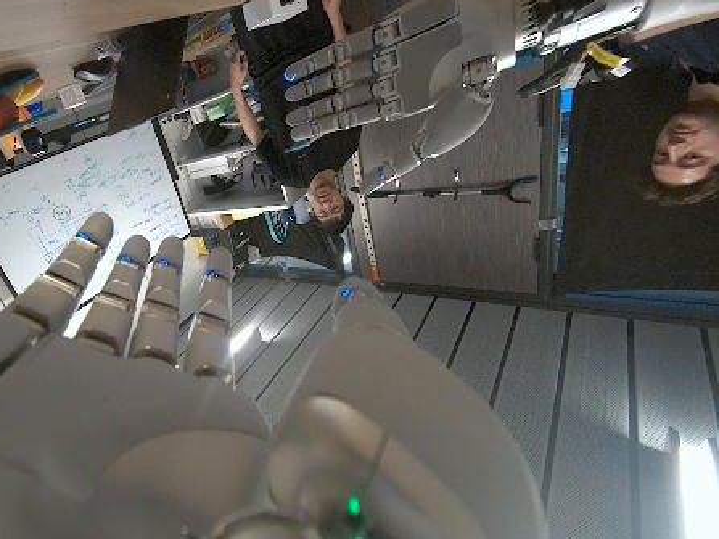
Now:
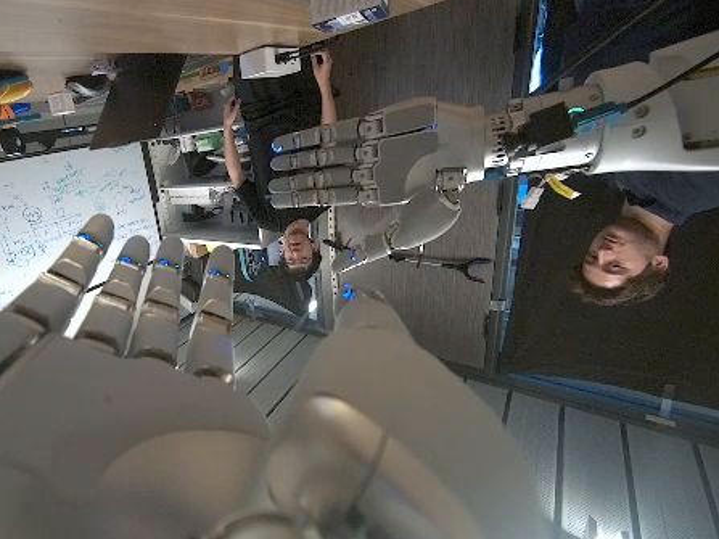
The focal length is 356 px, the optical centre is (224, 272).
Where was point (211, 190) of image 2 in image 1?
[229, 158]
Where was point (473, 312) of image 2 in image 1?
[521, 237]
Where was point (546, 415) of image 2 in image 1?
[612, 332]
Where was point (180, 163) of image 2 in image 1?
[194, 136]
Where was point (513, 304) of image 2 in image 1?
[566, 221]
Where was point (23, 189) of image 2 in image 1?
[49, 189]
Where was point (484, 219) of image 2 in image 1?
[525, 135]
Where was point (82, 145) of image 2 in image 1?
[98, 136]
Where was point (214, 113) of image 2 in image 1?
[221, 77]
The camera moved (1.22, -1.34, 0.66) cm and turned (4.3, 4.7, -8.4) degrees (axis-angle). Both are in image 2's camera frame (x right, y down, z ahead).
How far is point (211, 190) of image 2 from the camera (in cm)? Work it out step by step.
Match in image 1: (229, 158)
Lens distortion: small, but non-square pixels can throw off triangulation
Estimated depth ≈ 218.7 cm
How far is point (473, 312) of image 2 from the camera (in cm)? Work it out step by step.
Match in image 1: (521, 237)
Lens distortion: small
With the camera's turn undone = (521, 237) rotated by (-4.3, -4.7, 8.4) degrees = (474, 304)
Disparity in y = 304 - 312 = -8 px, too small to triangulate
Estimated depth ≈ 186.8 cm
